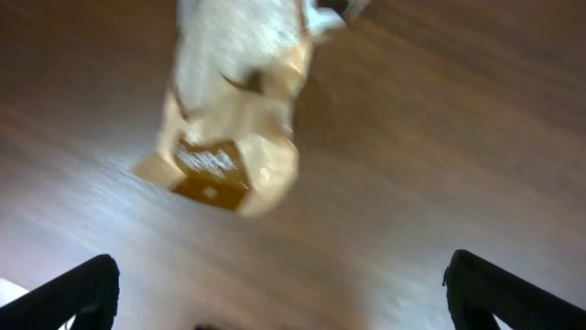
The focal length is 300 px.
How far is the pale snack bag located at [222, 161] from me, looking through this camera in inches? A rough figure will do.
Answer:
8
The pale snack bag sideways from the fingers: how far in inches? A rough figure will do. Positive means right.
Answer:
-2
